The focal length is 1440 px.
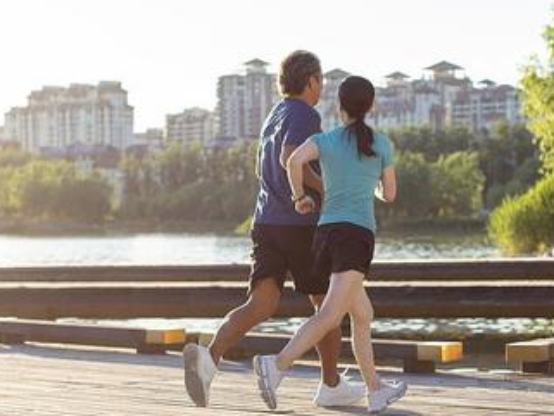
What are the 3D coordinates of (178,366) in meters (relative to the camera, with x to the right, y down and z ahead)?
(-0.66, 1.06, 9.61)

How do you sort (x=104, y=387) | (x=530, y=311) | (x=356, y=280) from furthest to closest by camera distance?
(x=530, y=311), (x=104, y=387), (x=356, y=280)

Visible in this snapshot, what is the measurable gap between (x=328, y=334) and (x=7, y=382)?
263 cm

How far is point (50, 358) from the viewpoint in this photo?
415 inches

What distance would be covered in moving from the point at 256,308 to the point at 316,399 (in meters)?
0.58

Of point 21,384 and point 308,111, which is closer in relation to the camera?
point 308,111

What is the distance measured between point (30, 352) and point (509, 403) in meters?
4.77

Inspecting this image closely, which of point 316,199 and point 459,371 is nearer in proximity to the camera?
point 316,199

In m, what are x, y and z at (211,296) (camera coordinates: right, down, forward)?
(-0.99, 1.33, 21.76)

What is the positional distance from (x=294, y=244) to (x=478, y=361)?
689cm

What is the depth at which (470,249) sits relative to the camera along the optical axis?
161 feet

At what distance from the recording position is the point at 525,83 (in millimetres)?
47063

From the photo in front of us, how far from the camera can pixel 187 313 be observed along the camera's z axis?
21858 mm

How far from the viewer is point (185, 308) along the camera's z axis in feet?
71.9

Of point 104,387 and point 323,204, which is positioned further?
point 104,387

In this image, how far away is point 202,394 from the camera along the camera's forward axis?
7.22 meters

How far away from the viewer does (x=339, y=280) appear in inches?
272

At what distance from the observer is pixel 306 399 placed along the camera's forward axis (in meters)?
7.78

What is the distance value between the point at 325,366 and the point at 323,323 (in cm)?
46

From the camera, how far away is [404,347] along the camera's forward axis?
8.74 metres

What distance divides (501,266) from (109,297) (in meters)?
7.31

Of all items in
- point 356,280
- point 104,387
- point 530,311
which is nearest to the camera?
point 356,280

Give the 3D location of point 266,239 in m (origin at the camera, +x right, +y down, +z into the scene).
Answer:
(-0.05, 0.16, 7.36)
